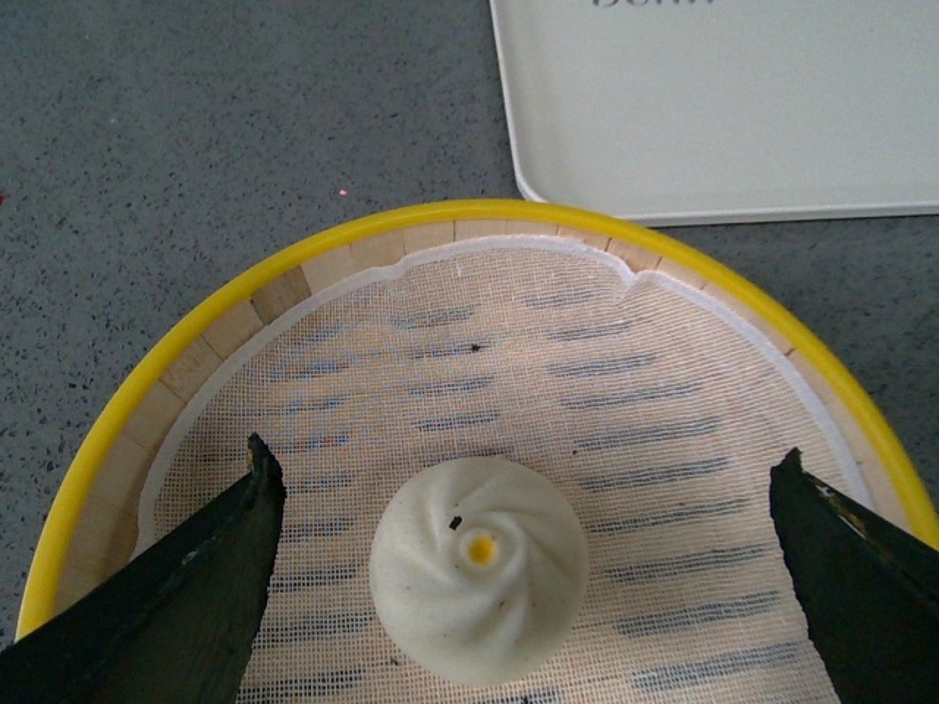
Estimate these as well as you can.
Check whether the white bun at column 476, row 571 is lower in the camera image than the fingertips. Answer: Yep.
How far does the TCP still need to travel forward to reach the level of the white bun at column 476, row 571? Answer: 0.016 m.
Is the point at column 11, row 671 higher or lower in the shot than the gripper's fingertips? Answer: Lower.
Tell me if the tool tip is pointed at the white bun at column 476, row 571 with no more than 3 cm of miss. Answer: Nope.
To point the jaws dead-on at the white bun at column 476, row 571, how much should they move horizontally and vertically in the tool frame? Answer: Left: 0.007 m and down: 0.041 m.
